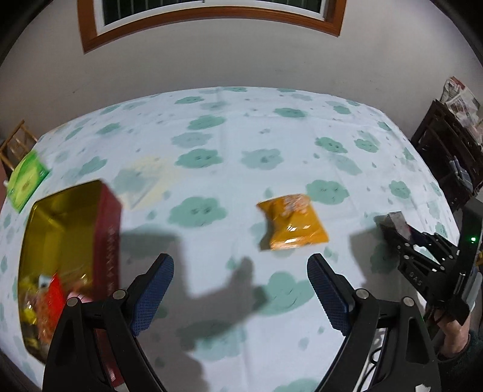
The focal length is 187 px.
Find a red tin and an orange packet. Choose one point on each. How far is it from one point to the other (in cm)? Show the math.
Red tin: pixel (105, 229), depth ≈ 16.3 cm
Orange packet: pixel (291, 221), depth ≈ 18.7 cm
Difference across the image ≈ 19.9 cm
Depth difference = 18.7 - 16.3 = 2.4 cm
Total distance = √(difference across the image² + depth difference²) = √(19.9² + 2.4²) = 20.0 cm
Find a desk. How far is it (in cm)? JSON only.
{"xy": [271, 135], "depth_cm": 30.5}
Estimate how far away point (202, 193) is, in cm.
23.4
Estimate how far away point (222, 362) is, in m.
0.131
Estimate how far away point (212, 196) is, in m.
0.232
